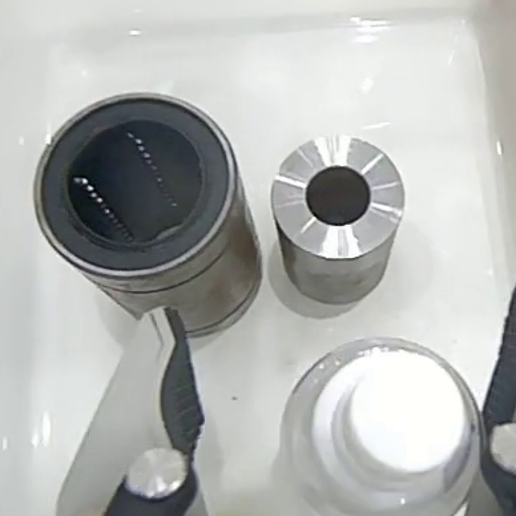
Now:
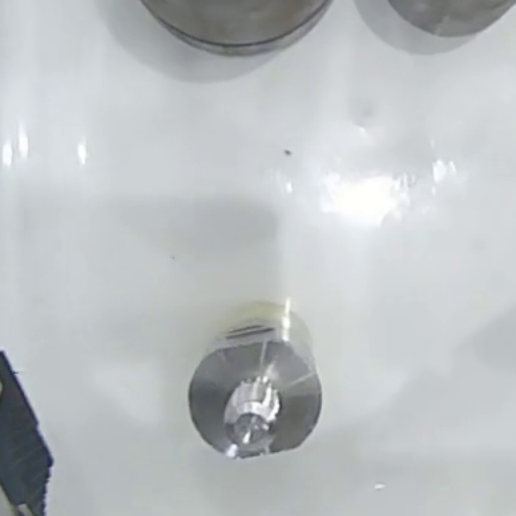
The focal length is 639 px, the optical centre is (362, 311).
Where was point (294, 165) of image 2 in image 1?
[240, 405]
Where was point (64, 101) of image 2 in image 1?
[77, 385]
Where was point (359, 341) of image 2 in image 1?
out of view
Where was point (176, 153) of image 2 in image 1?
hidden
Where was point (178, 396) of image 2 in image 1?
out of view
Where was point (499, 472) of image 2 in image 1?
out of view
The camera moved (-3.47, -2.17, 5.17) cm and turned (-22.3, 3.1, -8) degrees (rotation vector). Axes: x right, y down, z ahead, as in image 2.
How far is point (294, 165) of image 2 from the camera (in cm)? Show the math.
Match in image 1: (240, 405)
Lens distortion: small
Corrected for the turn = (240, 405) rotated by (22.3, -3.1, 8) degrees = (205, 131)
Parallax in x = 205 - 294 = -89 px
Pixels from centre = 205 - 362 = -157 px
Depth = (focal length * move right - pixels from centre * move ahead) / parallax = (639 * (-3.47) - (-157) * 5.17) / (-89) = (-2217.33 - (-811.69)) / (-89) = -1405.64 / (-89) = 15.8 cm
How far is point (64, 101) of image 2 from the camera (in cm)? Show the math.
Match in image 1: (77, 385)
Lens distortion: small
Corrected for the turn = (77, 385) rotated by (22.3, -3.1, 8) degrees = (30, 84)
Parallax in x = 30 - 64 = -34 px
Pixels from centre = 30 - 362 = -332 px
Depth = (focal length * move right - pixels from centre * move ahead) / parallax = (639 * (-3.47) - (-332) * 5.17) / (-34) = (-2217.33 - (-1716.44)) / (-34) = -500.89 / (-34) = 14.7 cm
